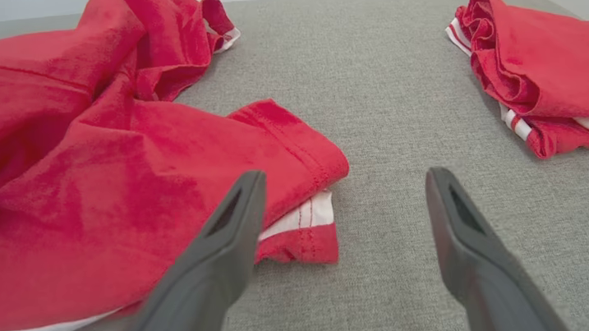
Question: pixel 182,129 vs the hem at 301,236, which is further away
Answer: pixel 182,129

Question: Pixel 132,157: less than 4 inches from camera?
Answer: no

